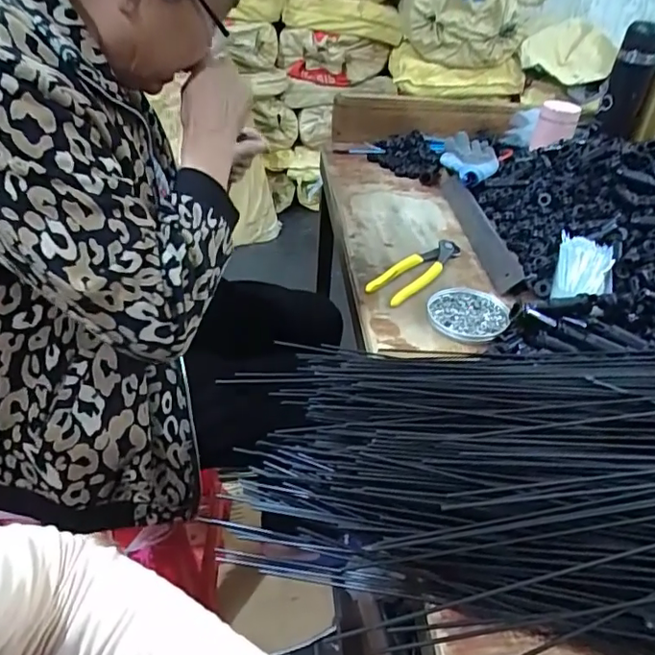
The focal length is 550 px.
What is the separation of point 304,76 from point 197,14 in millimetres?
1687

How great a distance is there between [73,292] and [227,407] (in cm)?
25.7

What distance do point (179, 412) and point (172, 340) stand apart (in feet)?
0.516

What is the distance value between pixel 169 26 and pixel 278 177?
1.685 metres

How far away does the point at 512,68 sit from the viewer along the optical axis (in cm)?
186.6

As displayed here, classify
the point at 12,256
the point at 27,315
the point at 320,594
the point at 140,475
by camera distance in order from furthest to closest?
1. the point at 320,594
2. the point at 140,475
3. the point at 27,315
4. the point at 12,256

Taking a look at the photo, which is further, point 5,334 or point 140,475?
point 140,475

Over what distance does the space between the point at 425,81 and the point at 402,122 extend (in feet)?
3.169

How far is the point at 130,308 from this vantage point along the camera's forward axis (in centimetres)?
49.4

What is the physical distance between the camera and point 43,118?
1.461 ft

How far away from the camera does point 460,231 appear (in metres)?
0.795

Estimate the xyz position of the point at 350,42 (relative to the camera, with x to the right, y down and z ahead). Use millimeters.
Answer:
(82, -1034, 1990)

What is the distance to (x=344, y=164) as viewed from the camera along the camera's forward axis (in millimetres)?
942

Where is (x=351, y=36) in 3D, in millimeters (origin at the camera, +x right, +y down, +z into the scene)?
(84, -1047, 1968)

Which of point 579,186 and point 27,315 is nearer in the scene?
point 27,315

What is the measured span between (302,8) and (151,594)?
2060mm

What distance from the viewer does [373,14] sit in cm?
195.5

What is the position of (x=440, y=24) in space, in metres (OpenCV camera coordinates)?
(0.361, -0.969, 1.754)

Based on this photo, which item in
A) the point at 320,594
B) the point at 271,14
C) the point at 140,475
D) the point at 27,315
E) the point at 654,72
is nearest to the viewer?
the point at 27,315

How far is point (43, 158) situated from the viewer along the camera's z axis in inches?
17.60

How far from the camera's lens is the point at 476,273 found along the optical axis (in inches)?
27.62

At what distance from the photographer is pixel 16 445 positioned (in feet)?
2.001

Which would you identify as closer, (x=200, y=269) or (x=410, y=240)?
(x=200, y=269)
